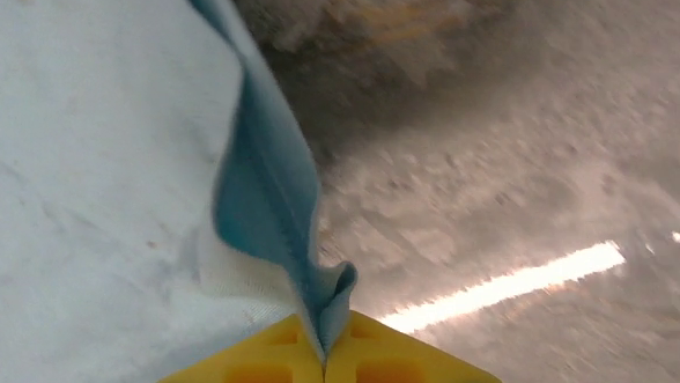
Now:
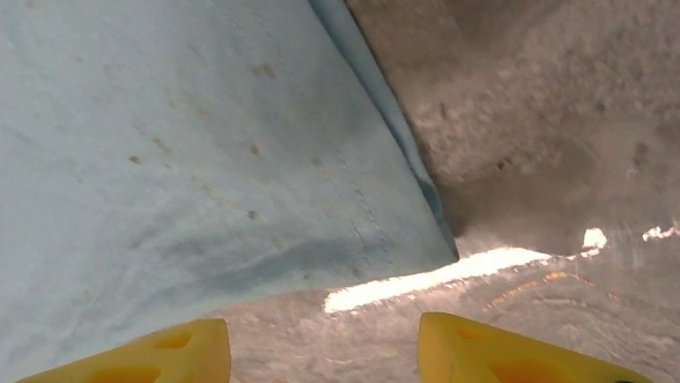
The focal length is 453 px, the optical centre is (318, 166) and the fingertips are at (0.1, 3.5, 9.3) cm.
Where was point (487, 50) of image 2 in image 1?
[479, 111]
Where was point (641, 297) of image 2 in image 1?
[627, 300]
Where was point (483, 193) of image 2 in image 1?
[489, 223]
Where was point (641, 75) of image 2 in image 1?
[599, 124]
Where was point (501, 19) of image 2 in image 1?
[487, 87]
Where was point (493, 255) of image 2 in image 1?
[502, 273]
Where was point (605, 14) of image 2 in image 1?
[566, 81]
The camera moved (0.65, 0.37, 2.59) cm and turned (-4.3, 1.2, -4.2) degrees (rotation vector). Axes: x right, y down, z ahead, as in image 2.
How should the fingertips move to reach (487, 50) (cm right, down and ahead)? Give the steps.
Match in image 1: (479, 111)
Lens distortion: small
With the camera's turn undone = (479, 111) rotated by (4.3, -1.2, 4.2) degrees = (475, 88)
Disparity in y = 88 - 50 = 38 px
Pixels from centre = 88 - 166 = -78 px
Depth = (focal length * move down - pixels from centre * move ahead) / disparity = (453 * 0.37 - (-78) * 2.59) / 38 = (167.61 - (-202.02)) / 38 = 369.63 / 38 = 9.7 cm
Right of the camera = (x - centre x) * depth / focal length = (487 - 318) * 9.7 / 453 = 3.6 cm
Down from the camera = (y - centre y) * depth / focal length = (50 - 166) * 9.7 / 453 = -2.5 cm
Offset = (right, down, depth) - fingertips = (3.6, -2.5, 9.7) - (0.1, 3.5, 9.3) = (3.5, -6.0, 0.4) cm
Between the fingers? no
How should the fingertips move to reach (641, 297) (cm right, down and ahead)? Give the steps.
Match in image 1: (627, 300)
Lens distortion: small
With the camera's turn undone = (627, 300) rotated by (4.3, -1.2, 4.2) degrees = (598, 283)
Disparity in x = 598 - 641 = -43 px
Pixels from centre = 598 - 318 = 280 px
Depth = (focal length * move right - pixels from centre * move ahead) / disparity = (453 * 0.65 - 280 * 2.59) / (-43) = (294.45 - 725.2) / (-43) = -430.75 / (-43) = 10.0 cm
Right of the camera = (x - centre x) * depth / focal length = (641 - 318) * 10.0 / 453 = 7.1 cm
Down from the camera = (y - centre y) * depth / focal length = (297 - 166) * 10.0 / 453 = 2.9 cm
Offset = (right, down, depth) - fingertips = (7.1, 2.9, 10.0) - (0.1, 3.5, 9.3) = (7.0, -0.6, 0.7) cm
Between the fingers? no
